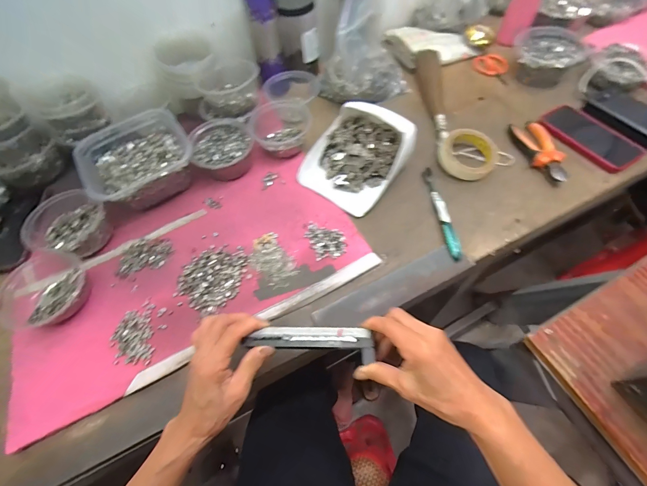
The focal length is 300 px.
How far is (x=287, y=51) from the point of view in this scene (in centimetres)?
66.8

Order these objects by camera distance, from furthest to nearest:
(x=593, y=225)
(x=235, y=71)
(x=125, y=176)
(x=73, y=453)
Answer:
(x=593, y=225), (x=235, y=71), (x=125, y=176), (x=73, y=453)

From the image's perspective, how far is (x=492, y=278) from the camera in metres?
1.240

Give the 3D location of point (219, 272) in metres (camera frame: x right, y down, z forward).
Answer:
(-0.157, 0.045, 0.457)

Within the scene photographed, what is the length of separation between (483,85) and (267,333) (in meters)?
0.692

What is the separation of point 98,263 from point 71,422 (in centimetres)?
22.2

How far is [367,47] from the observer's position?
62.7 centimetres

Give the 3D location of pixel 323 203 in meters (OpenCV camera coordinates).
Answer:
(0.000, -0.068, 0.527)

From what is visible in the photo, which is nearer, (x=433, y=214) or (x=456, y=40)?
(x=433, y=214)

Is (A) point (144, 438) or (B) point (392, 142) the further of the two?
(B) point (392, 142)

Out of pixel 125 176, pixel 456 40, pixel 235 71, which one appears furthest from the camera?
pixel 456 40

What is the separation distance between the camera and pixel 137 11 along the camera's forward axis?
747 millimetres

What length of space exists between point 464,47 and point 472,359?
691 mm

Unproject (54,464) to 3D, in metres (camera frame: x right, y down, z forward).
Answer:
(-0.322, 0.264, 0.362)

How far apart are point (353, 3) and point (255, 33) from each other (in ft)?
0.637

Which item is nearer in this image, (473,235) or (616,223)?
(473,235)

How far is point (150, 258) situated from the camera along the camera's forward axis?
48.3 centimetres

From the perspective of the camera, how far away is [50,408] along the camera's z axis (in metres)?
0.393

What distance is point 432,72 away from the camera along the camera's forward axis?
0.640 metres

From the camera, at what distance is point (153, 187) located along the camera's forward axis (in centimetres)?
50.1

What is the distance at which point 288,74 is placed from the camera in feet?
2.000

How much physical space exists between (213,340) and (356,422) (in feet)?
2.509

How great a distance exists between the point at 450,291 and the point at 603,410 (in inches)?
12.66
